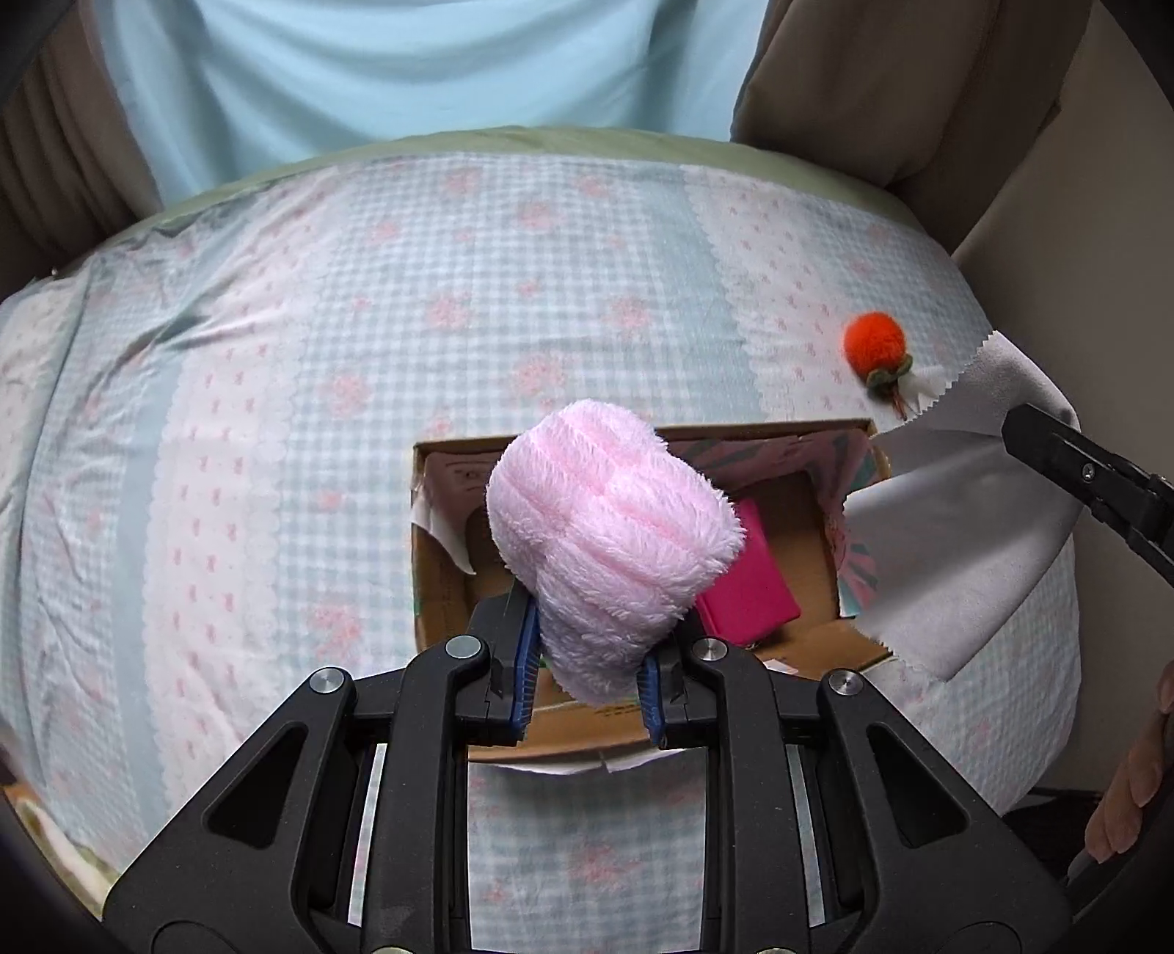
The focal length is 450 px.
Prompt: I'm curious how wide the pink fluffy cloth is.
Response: About 49 millimeters

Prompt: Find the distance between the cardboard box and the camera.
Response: About 275 millimeters

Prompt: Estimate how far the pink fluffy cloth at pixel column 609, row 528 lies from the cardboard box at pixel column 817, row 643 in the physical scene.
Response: About 283 millimeters

